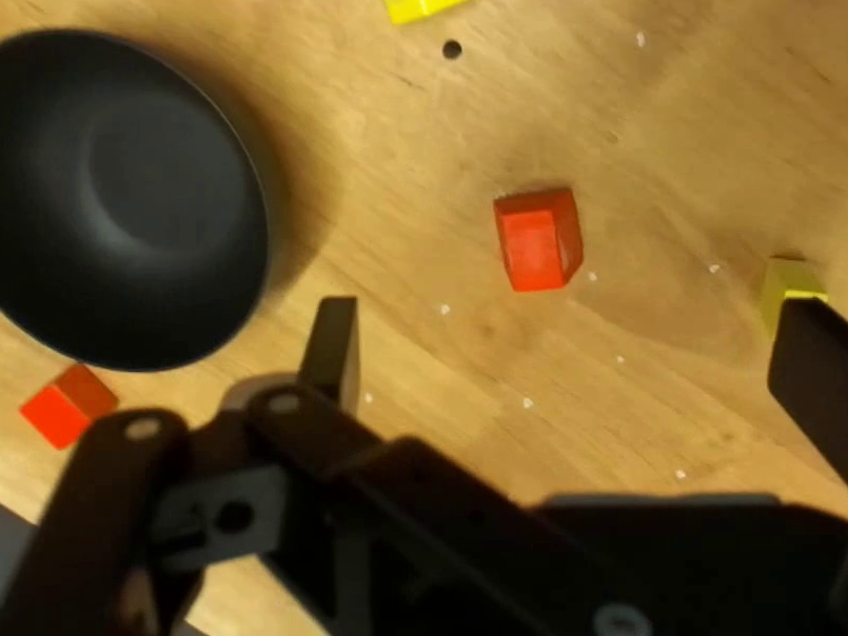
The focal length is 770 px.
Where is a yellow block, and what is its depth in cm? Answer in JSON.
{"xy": [791, 281], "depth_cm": 34.8}
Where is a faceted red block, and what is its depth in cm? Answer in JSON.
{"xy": [536, 242], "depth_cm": 35.6}
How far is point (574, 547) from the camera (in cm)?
7.6
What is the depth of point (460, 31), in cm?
36.1
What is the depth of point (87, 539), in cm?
8.6
